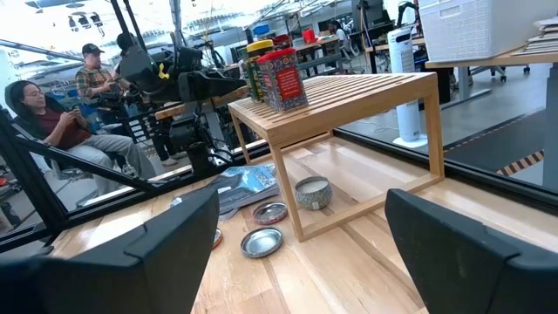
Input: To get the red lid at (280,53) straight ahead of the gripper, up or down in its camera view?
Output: Up.
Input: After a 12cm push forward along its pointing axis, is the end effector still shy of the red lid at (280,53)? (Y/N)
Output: Y.
